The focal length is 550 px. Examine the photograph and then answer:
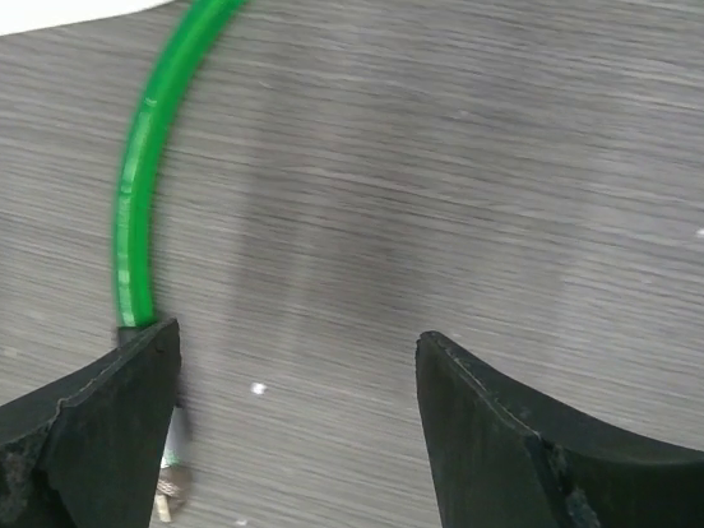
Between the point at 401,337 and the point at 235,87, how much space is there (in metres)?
0.12

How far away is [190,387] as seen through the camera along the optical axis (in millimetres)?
228

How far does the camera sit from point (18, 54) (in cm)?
21.4

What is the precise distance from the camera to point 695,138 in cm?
20.0

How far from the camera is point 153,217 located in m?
0.22

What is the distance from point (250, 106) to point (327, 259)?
0.215 ft

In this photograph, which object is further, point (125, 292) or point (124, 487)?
point (125, 292)

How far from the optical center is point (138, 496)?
0.11 meters

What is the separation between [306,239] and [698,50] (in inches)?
5.83

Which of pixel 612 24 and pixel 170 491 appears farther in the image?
pixel 170 491

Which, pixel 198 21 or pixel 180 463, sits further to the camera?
pixel 180 463

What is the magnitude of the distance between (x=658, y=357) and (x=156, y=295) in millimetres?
195

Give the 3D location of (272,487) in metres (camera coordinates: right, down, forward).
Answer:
(-0.034, 0.095, 0.230)

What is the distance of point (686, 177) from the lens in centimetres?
20.1

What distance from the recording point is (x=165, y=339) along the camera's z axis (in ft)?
0.44

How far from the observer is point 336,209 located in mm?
213

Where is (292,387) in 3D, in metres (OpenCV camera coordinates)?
(-0.025, 0.050, 0.224)

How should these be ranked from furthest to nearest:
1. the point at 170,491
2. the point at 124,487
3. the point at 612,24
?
the point at 170,491
the point at 612,24
the point at 124,487

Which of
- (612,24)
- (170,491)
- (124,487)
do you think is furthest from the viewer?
(170,491)

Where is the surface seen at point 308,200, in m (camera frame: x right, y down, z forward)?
(-0.017, -0.024, 0.213)

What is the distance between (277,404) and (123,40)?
158 mm

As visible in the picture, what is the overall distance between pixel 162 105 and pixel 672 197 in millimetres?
186

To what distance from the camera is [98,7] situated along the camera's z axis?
0.21 m
